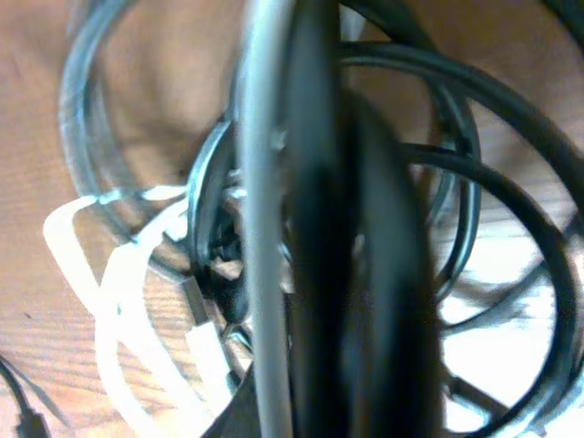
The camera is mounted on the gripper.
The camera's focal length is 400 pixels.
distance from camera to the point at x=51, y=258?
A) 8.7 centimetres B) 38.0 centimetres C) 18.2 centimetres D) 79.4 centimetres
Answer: C
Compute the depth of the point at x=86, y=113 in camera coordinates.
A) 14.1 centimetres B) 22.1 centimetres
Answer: A
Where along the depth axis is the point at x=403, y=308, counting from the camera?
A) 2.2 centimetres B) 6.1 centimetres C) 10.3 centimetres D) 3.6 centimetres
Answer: B
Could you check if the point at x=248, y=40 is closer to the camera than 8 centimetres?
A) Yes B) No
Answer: B
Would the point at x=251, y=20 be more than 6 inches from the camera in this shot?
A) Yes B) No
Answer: B
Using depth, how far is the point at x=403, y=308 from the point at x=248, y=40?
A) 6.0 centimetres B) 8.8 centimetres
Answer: B
